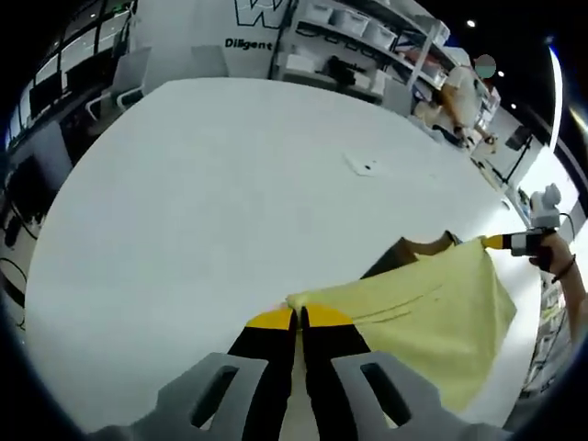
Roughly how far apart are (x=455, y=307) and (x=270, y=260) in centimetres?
19.4

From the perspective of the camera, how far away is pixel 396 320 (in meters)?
0.122

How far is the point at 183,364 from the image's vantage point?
0.265 ft

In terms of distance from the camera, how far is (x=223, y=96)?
37.7 centimetres

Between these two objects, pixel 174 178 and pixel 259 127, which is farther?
pixel 259 127

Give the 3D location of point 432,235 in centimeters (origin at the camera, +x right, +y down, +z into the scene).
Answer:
(18.3, 2.1, 22.2)

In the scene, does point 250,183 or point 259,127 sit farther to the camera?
point 259,127

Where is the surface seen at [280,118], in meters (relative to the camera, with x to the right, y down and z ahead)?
(-0.034, -0.193, 0.335)

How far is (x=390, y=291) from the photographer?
135mm

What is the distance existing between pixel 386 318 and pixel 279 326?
8.5cm

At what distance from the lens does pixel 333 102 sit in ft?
1.802

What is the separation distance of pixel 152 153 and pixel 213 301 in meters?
0.213

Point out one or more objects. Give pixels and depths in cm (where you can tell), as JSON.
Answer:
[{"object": "person", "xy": [455, 96]}, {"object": "brown collar", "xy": [413, 252], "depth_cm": 18.4}, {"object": "white table", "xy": [211, 202], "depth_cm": 16.9}, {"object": "pale yellow garment", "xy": [432, 308], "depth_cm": 13.5}]

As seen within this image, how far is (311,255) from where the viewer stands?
0.160 metres

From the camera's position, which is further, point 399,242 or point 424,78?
point 424,78

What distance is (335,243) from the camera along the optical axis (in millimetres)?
174

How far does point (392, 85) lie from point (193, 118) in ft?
7.048

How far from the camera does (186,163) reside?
0.196 metres
